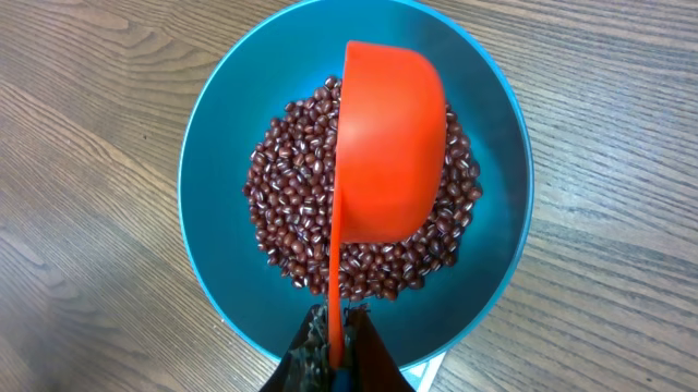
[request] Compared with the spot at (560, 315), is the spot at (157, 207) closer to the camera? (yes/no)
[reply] no
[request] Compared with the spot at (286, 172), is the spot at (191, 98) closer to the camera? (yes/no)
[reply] no
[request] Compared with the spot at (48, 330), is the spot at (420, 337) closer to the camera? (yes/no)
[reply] yes
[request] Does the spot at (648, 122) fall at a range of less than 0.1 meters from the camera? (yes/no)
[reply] no
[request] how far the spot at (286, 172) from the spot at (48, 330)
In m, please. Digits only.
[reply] 0.390
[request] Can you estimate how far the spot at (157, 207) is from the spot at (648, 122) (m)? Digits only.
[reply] 0.376
